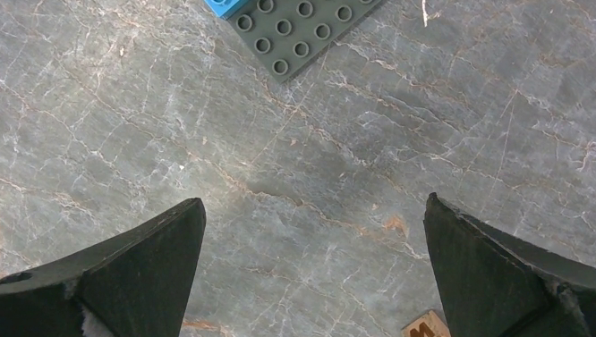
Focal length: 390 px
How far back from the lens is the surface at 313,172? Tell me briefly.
About 26.1 centimetres.

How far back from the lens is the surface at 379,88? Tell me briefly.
About 24.5 centimetres.

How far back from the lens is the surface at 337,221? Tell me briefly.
About 27.1 centimetres.

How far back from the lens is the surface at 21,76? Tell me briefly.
About 24.5 centimetres.

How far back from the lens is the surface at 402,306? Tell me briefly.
About 29.2 centimetres.

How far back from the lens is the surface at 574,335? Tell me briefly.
About 6.1 centimetres.

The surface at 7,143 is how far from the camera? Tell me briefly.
About 25.7 centimetres.

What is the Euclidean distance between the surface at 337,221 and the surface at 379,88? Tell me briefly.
~9.5 centimetres

